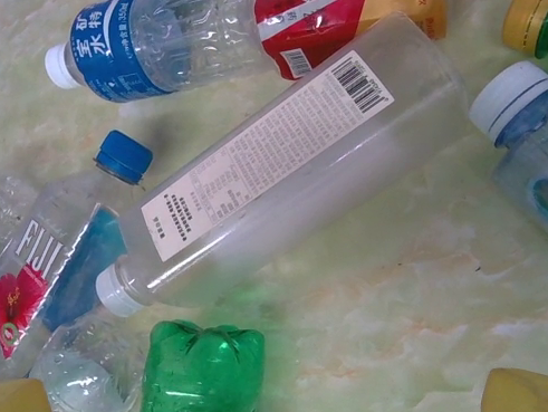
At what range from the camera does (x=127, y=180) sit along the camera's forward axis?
0.853 feet

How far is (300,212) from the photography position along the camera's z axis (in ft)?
0.66

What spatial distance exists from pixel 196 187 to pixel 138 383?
0.405ft

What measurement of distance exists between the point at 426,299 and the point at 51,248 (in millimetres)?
202

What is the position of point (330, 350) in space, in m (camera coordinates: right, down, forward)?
(0.029, 0.073, 0.219)

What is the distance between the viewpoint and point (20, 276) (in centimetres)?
24.3

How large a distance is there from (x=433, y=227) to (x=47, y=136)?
300 mm

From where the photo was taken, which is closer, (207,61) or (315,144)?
(315,144)

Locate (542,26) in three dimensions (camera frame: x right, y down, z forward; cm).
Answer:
(11.6, -7.7, 19.4)

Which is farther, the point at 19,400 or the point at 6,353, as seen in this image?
the point at 6,353

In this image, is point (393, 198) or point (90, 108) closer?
point (393, 198)

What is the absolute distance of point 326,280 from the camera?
0.23 meters

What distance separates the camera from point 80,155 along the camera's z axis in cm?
32.5

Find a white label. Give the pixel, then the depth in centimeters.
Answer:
[298,164], 19.0 centimeters

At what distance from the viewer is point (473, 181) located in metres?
0.22

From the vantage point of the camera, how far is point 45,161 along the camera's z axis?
1.113ft

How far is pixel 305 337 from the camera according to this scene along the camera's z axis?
22.6cm

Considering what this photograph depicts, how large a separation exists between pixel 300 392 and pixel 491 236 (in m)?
0.12
